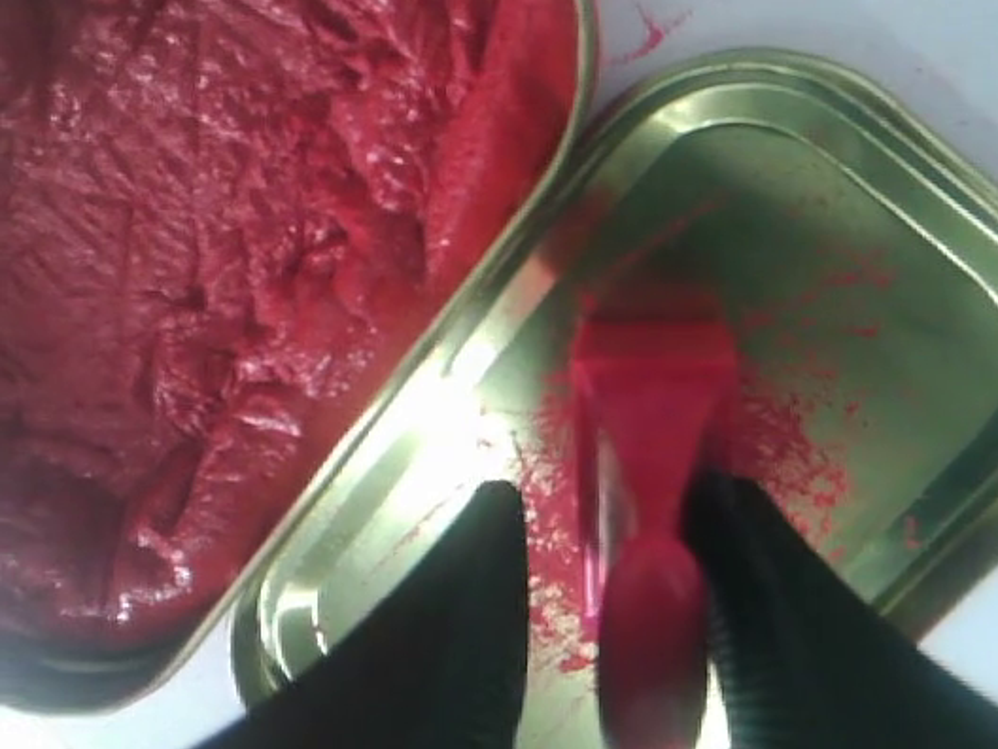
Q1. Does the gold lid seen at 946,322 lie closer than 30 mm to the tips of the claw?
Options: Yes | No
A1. No

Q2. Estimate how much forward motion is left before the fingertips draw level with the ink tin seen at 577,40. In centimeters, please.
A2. 1.6 cm

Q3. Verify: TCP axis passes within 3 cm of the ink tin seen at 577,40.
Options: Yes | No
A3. No

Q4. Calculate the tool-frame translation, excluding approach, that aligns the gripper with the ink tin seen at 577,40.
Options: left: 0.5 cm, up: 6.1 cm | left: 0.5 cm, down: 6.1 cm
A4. left: 0.5 cm, up: 6.1 cm

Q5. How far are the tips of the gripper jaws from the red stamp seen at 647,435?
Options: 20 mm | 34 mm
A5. 20 mm

